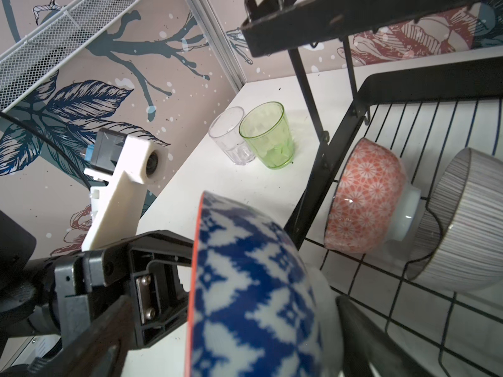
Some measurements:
Prompt: Would taping a card over the right half of the image leave the dish rack seen at (433, 110) mostly uncovered?
Response: no

Prompt: Could the gripper sweep through the whole left half of the photo and hit the red-flowered bowl seen at (373, 183)?
Response: no

Prompt: Would the dish rack seen at (433, 110) be cut away before the middle if you cropped the photo bit by bit from its left side?
Response: no

